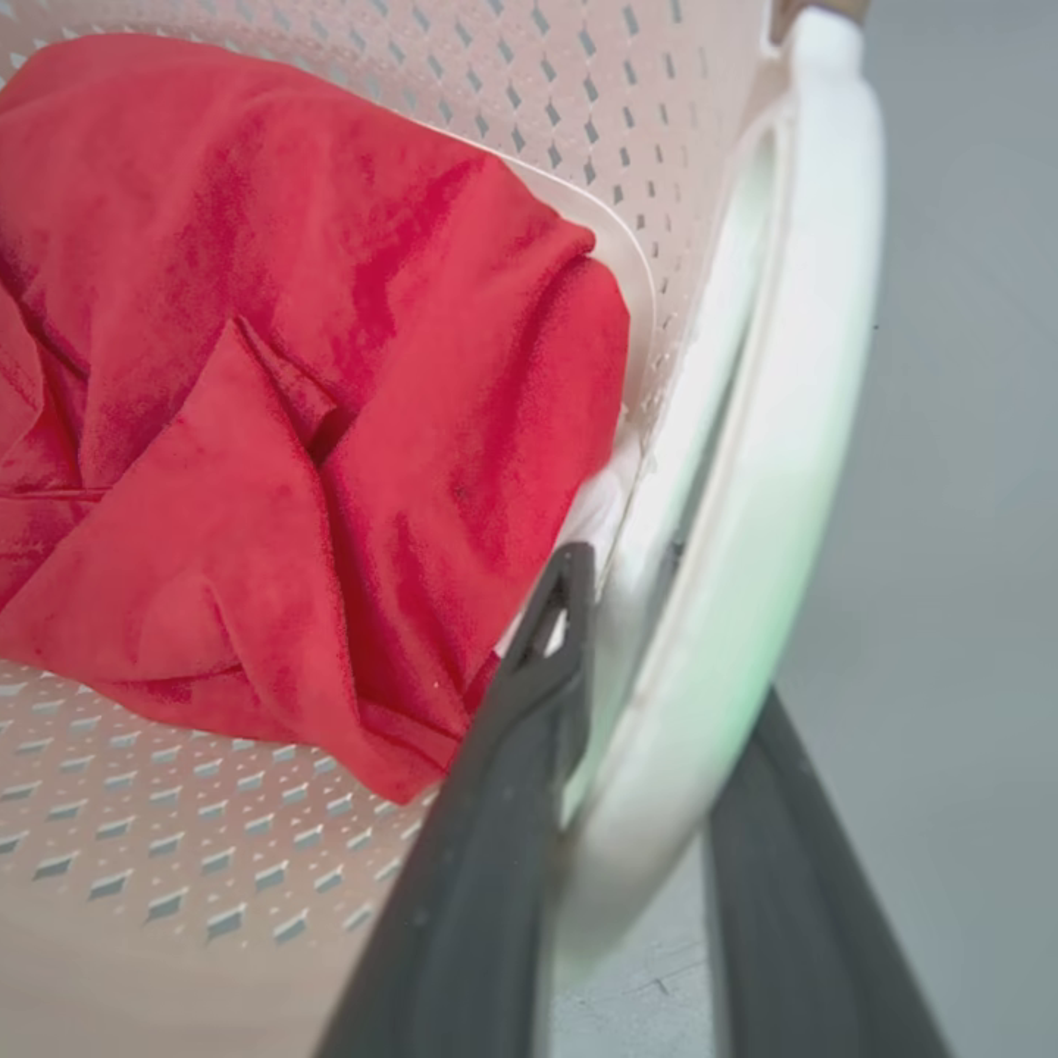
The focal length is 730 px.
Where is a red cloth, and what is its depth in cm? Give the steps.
Pixel: (229, 325)
Opposite edges: (68, 675), (325, 83)
Apparent span = sqrt((325 - 68)**2 + (675 - 83)**2) = 645 px
Actual span ~ 17.6 cm
Distance from the camera = focal length * actual span / apparent span = 730 * 17.6 / 645 = 19.9 cm
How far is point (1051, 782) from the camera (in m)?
0.285
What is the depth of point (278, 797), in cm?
18.2
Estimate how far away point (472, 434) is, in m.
0.191
